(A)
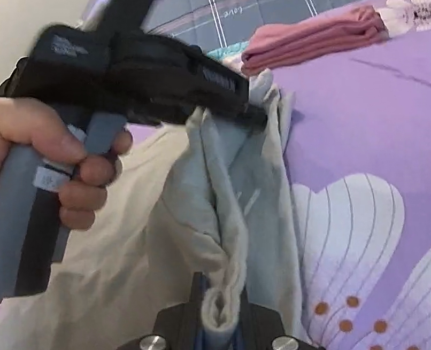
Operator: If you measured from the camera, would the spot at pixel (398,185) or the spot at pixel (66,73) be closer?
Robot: The spot at pixel (66,73).
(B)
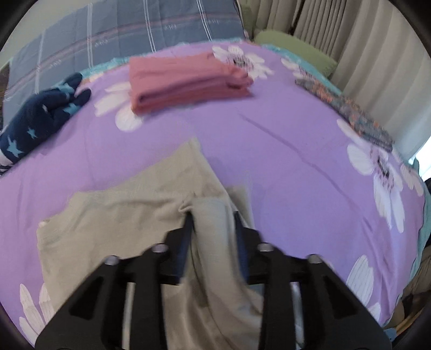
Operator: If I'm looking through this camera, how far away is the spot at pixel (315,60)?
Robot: About 57.8 cm.
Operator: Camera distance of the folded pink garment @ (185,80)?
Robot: About 21.2 cm.
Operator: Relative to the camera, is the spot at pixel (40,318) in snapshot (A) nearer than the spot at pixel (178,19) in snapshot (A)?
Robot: Yes.
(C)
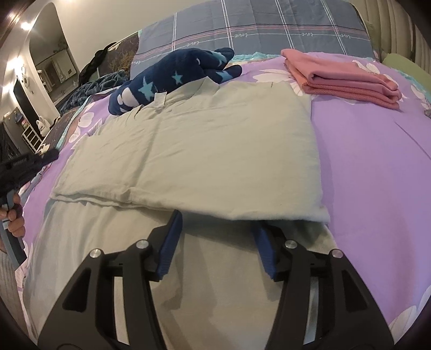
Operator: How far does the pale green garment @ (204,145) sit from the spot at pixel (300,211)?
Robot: About 11.3 cm.
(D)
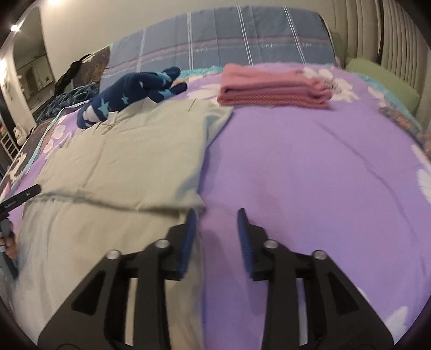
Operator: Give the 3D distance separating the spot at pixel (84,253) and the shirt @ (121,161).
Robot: About 13.4 cm.
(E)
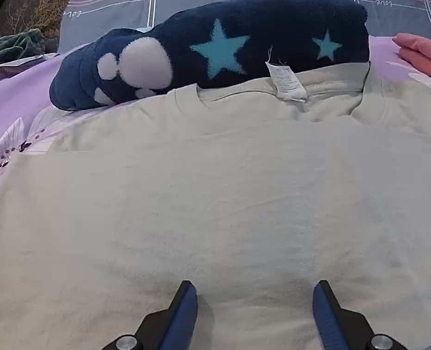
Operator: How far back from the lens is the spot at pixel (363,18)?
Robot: About 20.6 cm.
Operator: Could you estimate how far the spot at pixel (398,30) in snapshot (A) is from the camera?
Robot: About 50.4 cm.
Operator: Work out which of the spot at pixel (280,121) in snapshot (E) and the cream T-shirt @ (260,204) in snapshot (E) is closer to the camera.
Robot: The cream T-shirt @ (260,204) in snapshot (E).
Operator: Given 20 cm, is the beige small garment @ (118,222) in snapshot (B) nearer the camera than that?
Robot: Yes.
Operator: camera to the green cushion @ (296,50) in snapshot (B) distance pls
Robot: About 63.3 cm.
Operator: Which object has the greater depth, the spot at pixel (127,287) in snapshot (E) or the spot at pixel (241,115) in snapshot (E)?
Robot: The spot at pixel (241,115) in snapshot (E).
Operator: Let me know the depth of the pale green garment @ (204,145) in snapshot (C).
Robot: About 16.8 cm.
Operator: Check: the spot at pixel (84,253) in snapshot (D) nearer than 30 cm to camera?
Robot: Yes.
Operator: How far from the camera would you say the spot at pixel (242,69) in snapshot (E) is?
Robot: About 24.9 cm.
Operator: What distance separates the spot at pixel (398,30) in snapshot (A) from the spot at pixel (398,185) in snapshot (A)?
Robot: About 50.1 cm.
